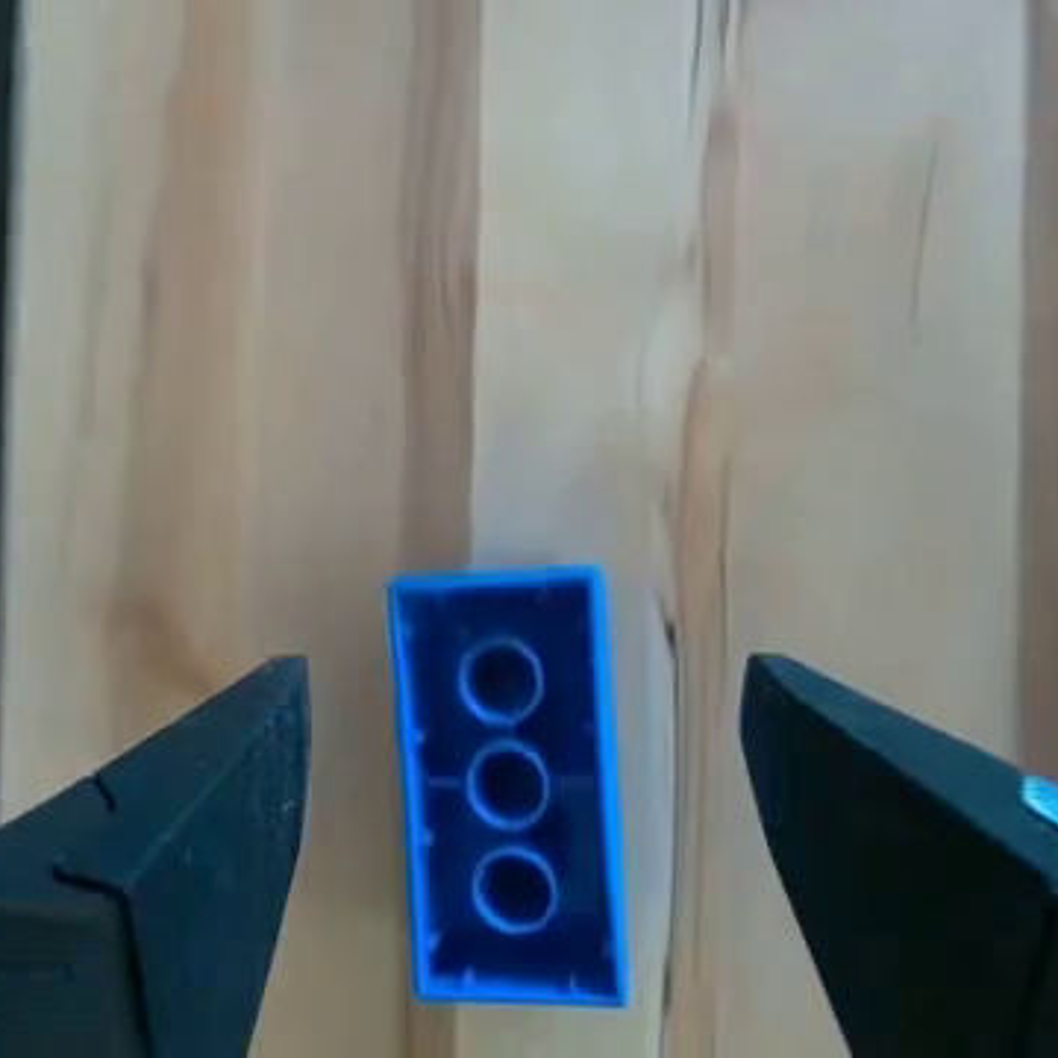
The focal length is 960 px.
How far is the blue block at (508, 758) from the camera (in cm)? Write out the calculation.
True size ~ 5.9 cm
Opposite edges: (495, 572), (525, 1000)
Size in pixels = sqrt((525 - 495)**2 + (1000 - 572)**2) = 429 px
Distance = focal length * true size / size in pixels = 960 * 5.9 / 429 = 13.2 cm
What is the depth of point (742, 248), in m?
0.156
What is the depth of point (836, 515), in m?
0.152
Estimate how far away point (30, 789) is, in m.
0.183
